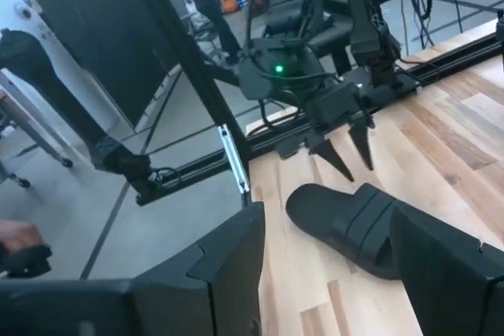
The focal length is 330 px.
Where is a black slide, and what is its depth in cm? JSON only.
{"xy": [343, 219], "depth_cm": 44.1}
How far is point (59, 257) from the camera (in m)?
2.446
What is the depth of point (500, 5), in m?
3.073
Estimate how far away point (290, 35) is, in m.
0.436
